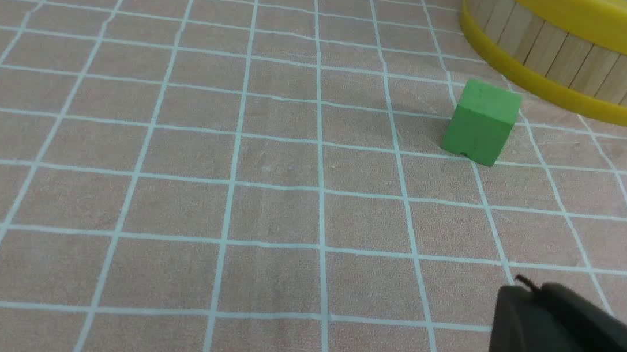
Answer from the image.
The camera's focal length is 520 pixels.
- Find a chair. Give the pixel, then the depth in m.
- I don't see the chair anywhere in the frame.
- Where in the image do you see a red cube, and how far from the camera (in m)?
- This photo doesn't show any red cube.
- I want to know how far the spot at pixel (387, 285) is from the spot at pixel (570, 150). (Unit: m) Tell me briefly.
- Roughly 0.183 meters.
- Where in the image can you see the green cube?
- (480, 122)
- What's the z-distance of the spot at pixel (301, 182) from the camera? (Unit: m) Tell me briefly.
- 0.291 meters or so.
